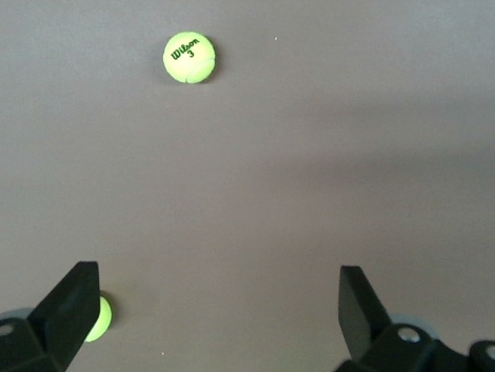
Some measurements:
the tennis ball seen at <190, 55> along-axis offset from the jaw tips: 0.373m.
alignment offset from the tool axis to the tennis ball seen at <190, 55>: Left by 0.062m, up by 0.131m.
